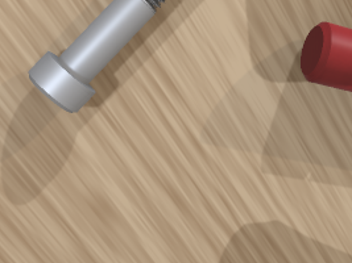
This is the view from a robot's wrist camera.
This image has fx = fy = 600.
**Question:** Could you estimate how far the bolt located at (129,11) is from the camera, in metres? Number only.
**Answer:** 0.092

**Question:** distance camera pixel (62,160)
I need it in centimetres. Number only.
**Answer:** 10.3

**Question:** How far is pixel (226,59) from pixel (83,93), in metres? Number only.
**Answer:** 0.026

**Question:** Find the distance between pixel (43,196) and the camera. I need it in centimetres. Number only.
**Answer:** 10.4

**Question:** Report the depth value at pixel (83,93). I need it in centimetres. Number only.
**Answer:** 9.3

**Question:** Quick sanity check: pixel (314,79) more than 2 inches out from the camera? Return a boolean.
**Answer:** True

